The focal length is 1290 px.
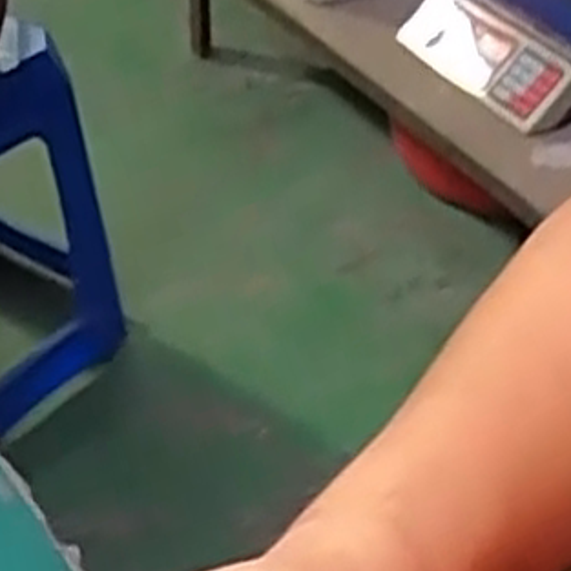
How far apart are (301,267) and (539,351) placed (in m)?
1.227

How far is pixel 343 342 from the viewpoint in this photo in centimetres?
150.1

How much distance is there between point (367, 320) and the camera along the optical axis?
5.049 feet

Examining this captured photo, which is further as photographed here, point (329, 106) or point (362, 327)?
point (329, 106)

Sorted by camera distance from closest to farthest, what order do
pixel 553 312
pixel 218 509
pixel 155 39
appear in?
pixel 553 312 < pixel 218 509 < pixel 155 39

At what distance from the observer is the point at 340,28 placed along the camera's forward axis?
166.2cm

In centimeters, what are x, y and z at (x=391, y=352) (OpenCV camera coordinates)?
(12.3, 7.8, 150.7)

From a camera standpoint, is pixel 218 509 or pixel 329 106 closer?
pixel 218 509

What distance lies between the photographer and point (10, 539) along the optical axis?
402mm

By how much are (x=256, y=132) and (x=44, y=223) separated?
1.496 feet

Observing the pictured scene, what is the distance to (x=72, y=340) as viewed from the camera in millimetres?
1400

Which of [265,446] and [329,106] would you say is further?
[329,106]

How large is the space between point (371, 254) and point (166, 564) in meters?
0.515

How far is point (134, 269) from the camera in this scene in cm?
152.6

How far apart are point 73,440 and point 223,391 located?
0.176 meters

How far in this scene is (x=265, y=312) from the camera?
1516mm

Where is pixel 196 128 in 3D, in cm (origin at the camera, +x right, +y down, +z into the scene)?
(-11.9, -20.9, 171.4)

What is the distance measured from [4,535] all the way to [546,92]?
3.854 feet

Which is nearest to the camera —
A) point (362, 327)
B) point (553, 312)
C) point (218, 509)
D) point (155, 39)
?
point (553, 312)

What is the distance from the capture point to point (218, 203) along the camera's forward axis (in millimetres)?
1620

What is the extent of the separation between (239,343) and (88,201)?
0.248m

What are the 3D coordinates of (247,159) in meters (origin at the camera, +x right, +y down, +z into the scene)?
(-0.051, -0.167, 1.704)

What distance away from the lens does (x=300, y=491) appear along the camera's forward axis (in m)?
1.360
